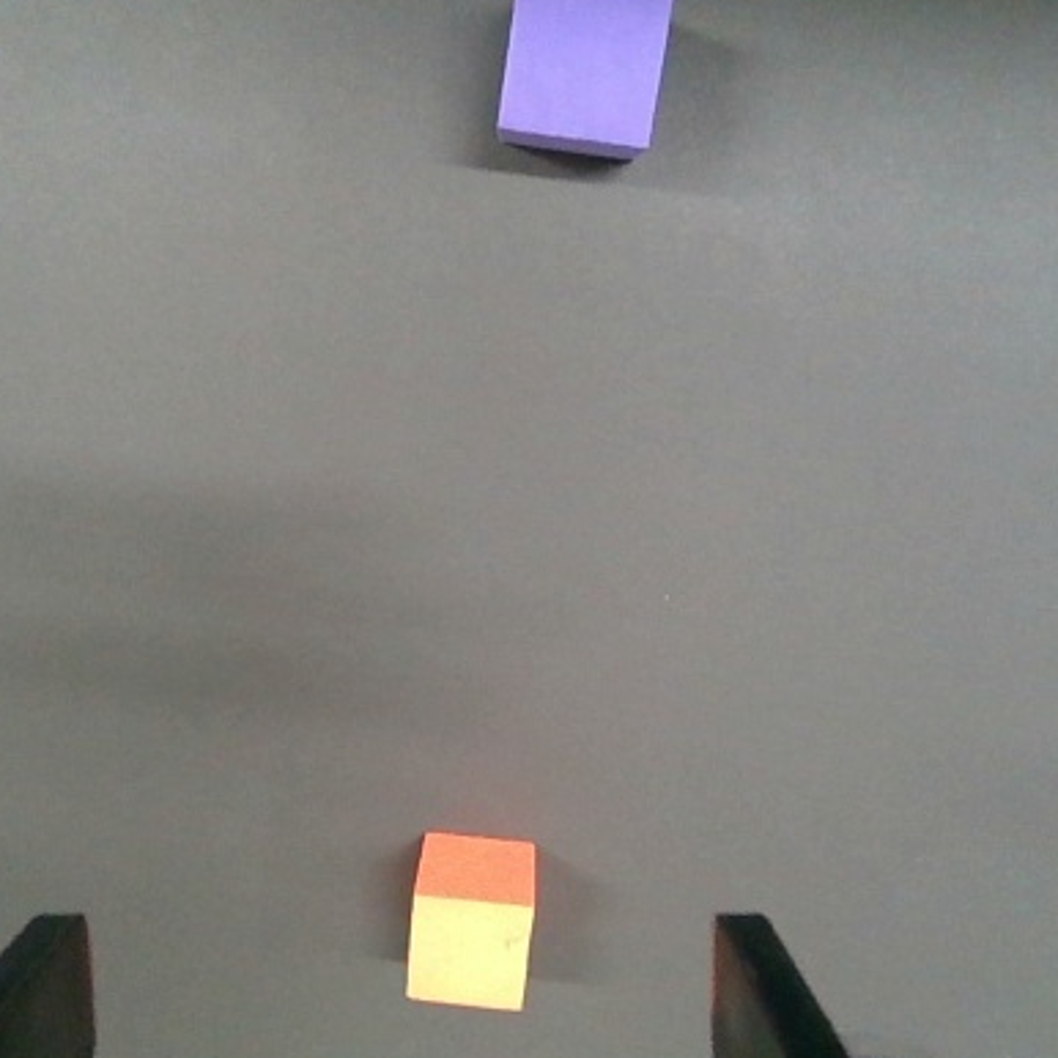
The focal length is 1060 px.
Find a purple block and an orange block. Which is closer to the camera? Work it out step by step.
Purple block: at (587, 31), depth ≈ 41.1 cm
Orange block: at (472, 930), depth ≈ 53.3 cm
Depths: 41.1 < 53.3
Answer: purple block
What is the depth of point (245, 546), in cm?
54.2
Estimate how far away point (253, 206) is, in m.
0.495
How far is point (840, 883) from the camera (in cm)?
57.1
